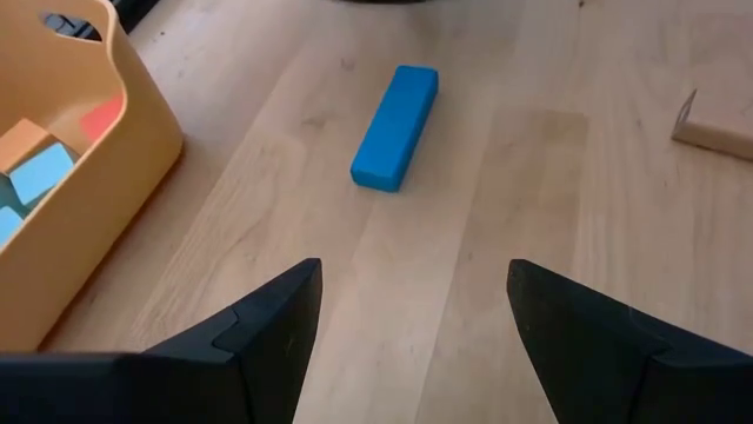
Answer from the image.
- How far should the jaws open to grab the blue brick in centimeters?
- Roughly 2.6cm.
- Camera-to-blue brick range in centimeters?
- Looks like 20.3cm.
